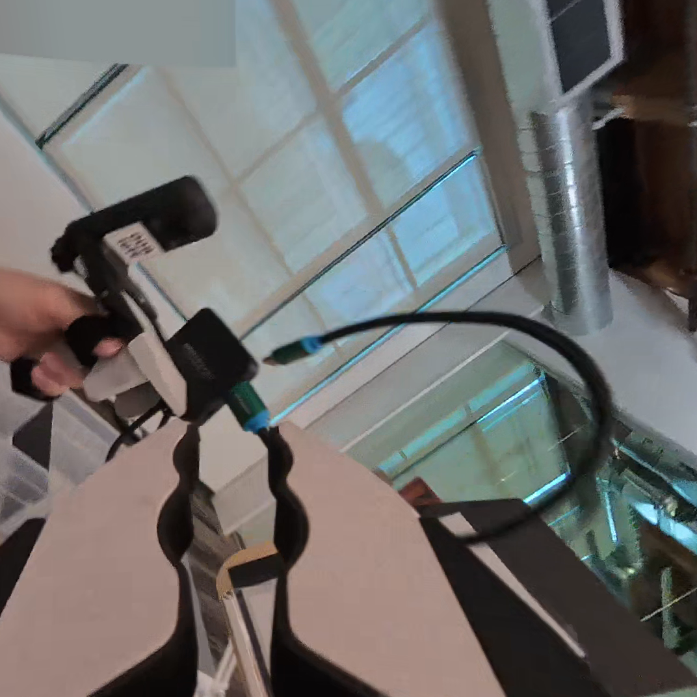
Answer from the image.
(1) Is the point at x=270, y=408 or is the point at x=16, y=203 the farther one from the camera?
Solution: point at x=270, y=408
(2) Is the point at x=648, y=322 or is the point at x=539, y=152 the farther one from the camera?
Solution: point at x=648, y=322
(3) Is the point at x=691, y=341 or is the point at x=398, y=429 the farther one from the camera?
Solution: point at x=398, y=429
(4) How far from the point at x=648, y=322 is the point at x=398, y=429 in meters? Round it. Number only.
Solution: 1.6
